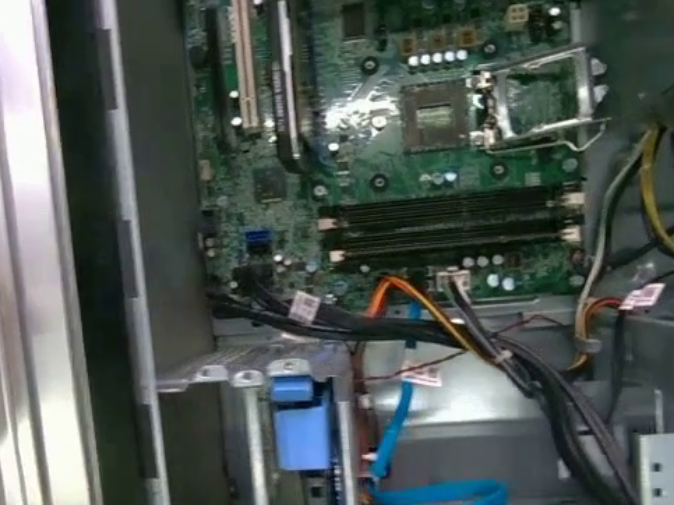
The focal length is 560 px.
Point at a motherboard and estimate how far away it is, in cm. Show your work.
Position in the image: (387, 117)
Edge pixels: (196, 142), (571, 142)
Size in the image = 571 - 196 = 375 px
Actual size: about 23.7 cm
Depth = focal length * actual size / size in the image = 560 * 23.7 / 375 = 35.4 cm
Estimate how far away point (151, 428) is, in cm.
23.1
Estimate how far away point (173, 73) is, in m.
0.336
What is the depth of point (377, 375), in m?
0.315
